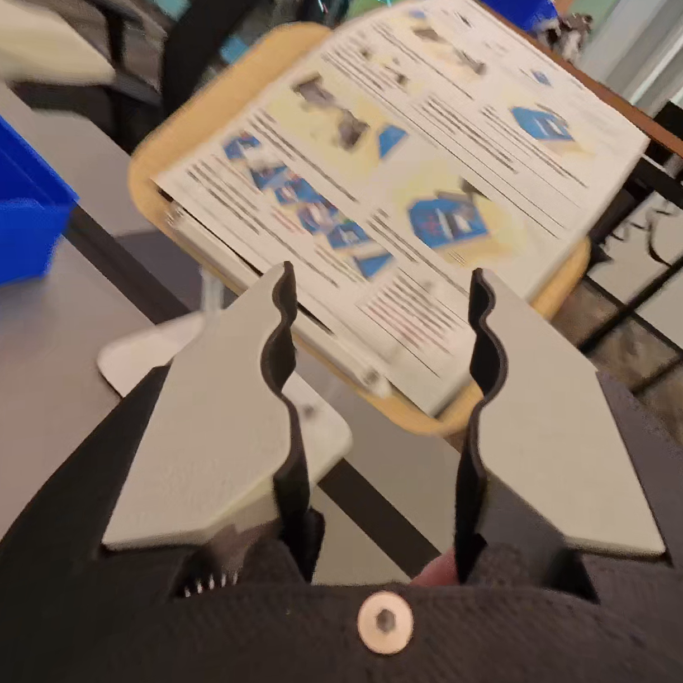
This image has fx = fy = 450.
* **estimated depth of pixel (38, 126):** 65.0 centimetres.
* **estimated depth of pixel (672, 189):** 117.9 centimetres.
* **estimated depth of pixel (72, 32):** 18.0 centimetres.
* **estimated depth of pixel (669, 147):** 111.0 centimetres.
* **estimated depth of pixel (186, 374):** 9.3 centimetres.
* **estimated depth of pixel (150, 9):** 356.4 centimetres.
